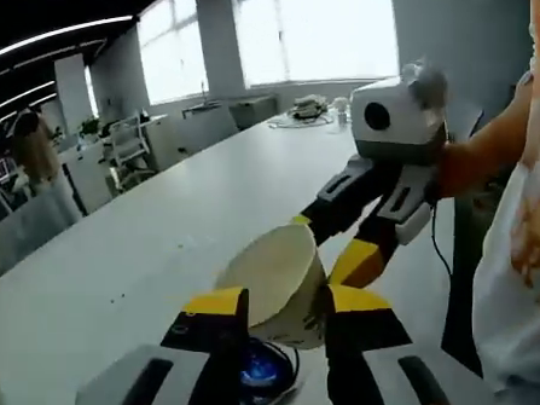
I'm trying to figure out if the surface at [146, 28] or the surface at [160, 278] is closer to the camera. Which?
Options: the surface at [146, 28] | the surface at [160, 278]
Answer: the surface at [160, 278]
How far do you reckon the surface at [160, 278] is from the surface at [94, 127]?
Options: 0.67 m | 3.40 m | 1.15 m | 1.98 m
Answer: 3.40 m
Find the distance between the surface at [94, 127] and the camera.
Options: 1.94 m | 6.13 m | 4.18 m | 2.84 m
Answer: 2.84 m
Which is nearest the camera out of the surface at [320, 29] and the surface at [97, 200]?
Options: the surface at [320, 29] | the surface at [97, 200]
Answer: the surface at [320, 29]
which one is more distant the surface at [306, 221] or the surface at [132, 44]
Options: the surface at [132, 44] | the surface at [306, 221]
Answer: the surface at [132, 44]
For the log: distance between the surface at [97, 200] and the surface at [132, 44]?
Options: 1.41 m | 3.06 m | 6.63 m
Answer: 3.06 m
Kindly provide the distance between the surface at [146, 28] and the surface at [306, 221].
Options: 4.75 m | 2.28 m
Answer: 4.75 m
